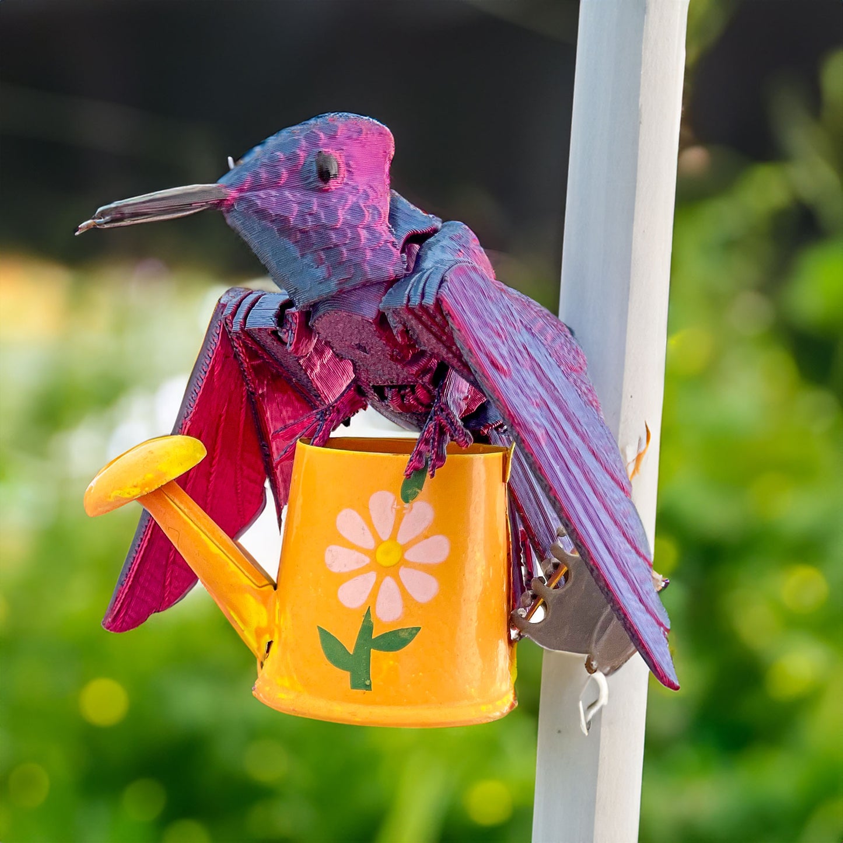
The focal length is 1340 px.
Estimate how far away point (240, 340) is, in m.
0.334
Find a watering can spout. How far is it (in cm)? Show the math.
Position in the image: (191, 530)
Edge pixels: (126, 451), (272, 633)
Size in the image = √((272 − 126)² + (633 − 451)²) = 233 px
Real size ≈ 5.6 cm
Depth = focal length × real size ÷ size in the image = 1340 × 5.6 ÷ 233 = 32.2 cm
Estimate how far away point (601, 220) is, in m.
0.342
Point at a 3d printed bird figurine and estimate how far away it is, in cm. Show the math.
Position in the image: (412, 371)
Edge pixels: (168, 189), (674, 670)
Size in the image = √((674 − 168)² + (670 − 189)²) = 698 px
Real size ≈ 15.3 cm
Depth = focal length × real size ÷ size in the image = 1340 × 15.3 ÷ 698 = 29.4 cm
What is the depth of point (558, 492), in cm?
26.9
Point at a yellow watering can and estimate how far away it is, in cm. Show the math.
Position in the image: (354, 577)
Edge pixels: (101, 473), (513, 645)
Size in the image = √((513 − 101)² + (645 − 473)²) = 446 px
Real size ≈ 10.4 cm
Depth = focal length × real size ÷ size in the image = 1340 × 10.4 ÷ 446 = 31.2 cm
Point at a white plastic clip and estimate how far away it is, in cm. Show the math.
Position in the image: (596, 703)
Edge pixels: (583, 733), (602, 672)
Size in the image = √((602 − 583)² + (733 − 672)²) = 64 px
Real size ≈ 1.6 cm
Depth = focal length × real size ÷ size in the image = 1340 × 1.6 ÷ 64 = 33.5 cm
